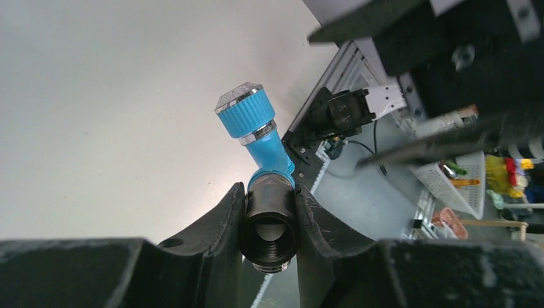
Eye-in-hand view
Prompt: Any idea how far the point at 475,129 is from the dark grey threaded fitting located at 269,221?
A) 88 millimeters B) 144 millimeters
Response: B) 144 millimeters

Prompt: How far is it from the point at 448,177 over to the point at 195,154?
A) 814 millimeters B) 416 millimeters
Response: A) 814 millimeters

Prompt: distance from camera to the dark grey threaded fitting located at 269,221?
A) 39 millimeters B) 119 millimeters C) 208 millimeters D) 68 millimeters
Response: B) 119 millimeters

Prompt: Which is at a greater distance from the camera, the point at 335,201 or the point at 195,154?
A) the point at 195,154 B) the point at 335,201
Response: B) the point at 335,201

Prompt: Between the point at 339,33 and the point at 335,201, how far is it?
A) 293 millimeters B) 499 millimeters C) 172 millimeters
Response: B) 499 millimeters

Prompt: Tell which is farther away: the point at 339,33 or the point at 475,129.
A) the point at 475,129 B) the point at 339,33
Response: B) the point at 339,33

